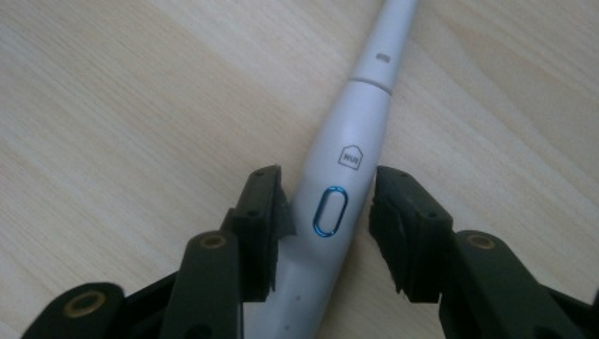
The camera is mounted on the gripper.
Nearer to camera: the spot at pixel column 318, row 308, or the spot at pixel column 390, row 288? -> Going with the spot at pixel column 318, row 308.
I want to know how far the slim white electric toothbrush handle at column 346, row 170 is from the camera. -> The slim white electric toothbrush handle at column 346, row 170 sits about 105 millimetres away.
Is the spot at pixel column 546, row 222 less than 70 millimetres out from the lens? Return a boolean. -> false
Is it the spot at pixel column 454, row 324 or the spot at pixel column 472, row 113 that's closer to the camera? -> That's the spot at pixel column 454, row 324.
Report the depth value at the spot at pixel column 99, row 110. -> I'd estimate 125 millimetres.
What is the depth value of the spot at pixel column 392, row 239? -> That's 82 millimetres.
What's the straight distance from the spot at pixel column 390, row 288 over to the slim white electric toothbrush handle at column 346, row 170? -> It comes to 54 millimetres.
